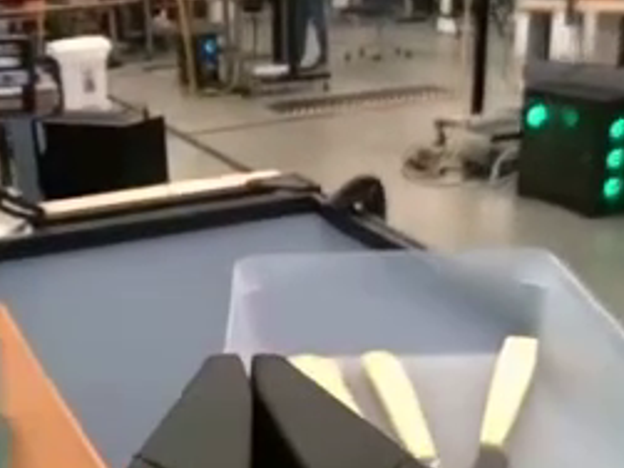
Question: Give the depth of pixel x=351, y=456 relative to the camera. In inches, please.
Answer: 3.0 inches.

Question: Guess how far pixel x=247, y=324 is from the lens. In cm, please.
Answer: 46.7 centimetres.

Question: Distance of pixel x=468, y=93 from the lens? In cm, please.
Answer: 508.4 centimetres.

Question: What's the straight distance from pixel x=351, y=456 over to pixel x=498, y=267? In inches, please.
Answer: 17.5 inches.

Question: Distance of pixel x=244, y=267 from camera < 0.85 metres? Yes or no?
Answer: Yes.

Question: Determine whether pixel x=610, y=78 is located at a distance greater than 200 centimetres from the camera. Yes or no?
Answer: Yes.

